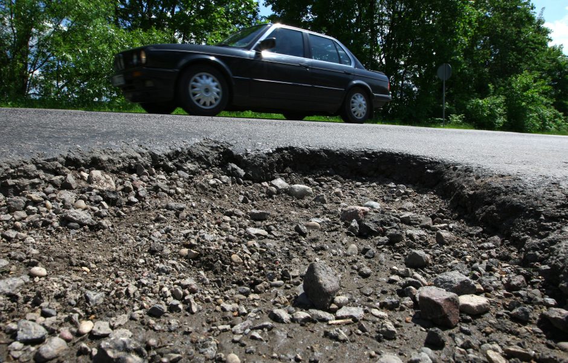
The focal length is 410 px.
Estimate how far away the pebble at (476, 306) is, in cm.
161.6
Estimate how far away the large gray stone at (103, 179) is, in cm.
240.2
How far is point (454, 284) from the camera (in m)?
1.789
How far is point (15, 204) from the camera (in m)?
2.020
